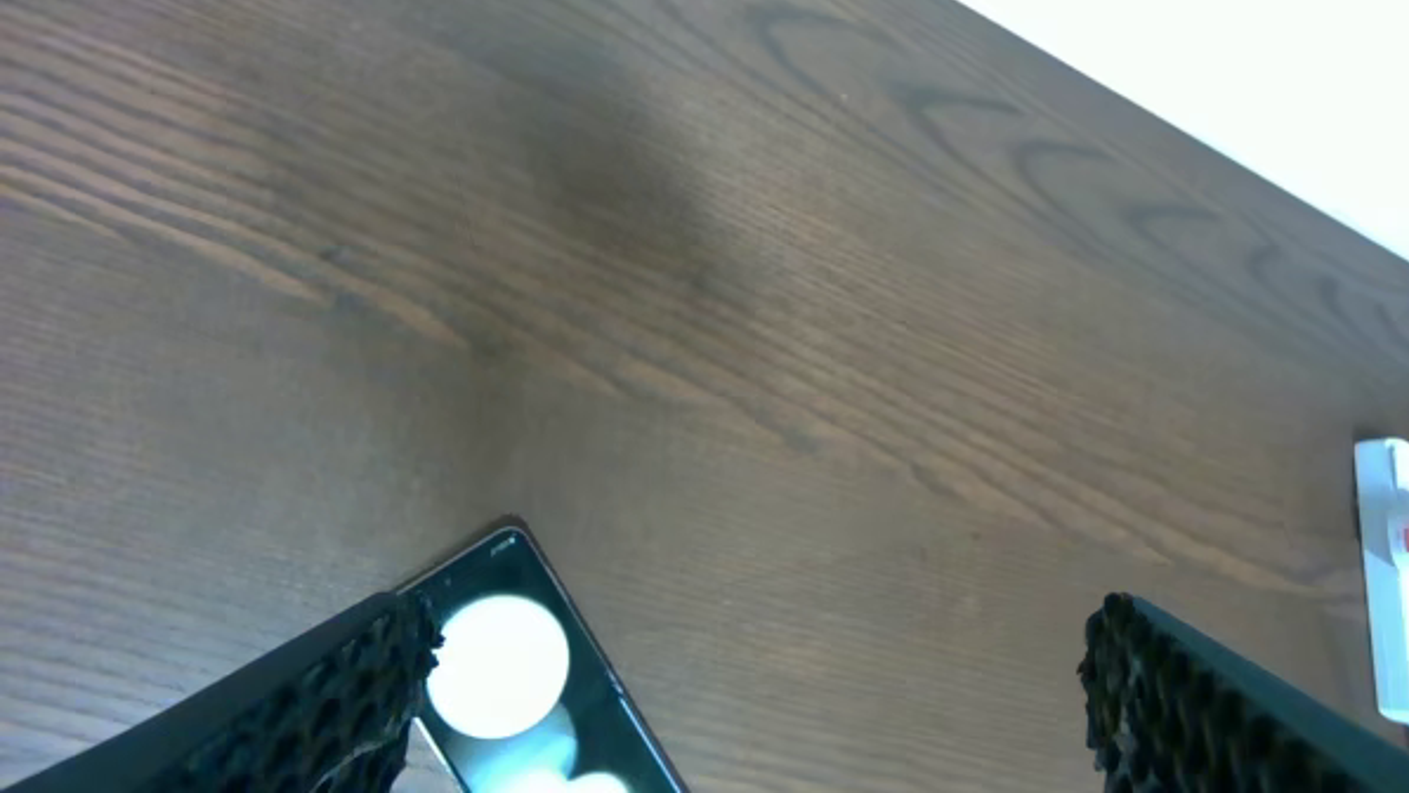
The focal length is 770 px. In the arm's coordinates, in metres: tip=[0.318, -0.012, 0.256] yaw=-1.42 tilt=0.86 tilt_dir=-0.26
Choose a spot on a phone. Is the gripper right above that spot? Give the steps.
Phone: pixel (591, 749)
Going straight down, the gripper lands at: (496, 617)
Error right in the picture ≈ 0.044 m
Error up in the picture ≈ -0.053 m
Picture right, in the arm's axes = (cos(yaw), sin(yaw)) = (cos(-1.42), sin(-1.42)) = (0.150, -0.989)
Picture up, in the arm's axes = (-sin(yaw), cos(yaw)) = (0.989, 0.150)
Move = error right × picture right + error up × picture up = 0.044 × (0.150, -0.989) + (-0.053) × (0.989, 0.150) = (-0.046, -0.051) m
New position = tip + move = (0.318, -0.012) + (-0.046, -0.051) = (0.272, -0.063) m
Distance to move = √((-0.046)² + (-0.051)²) = 0.069 m
Lined up (within 0.02 m)? 0.069 ≥ 0.02, so no
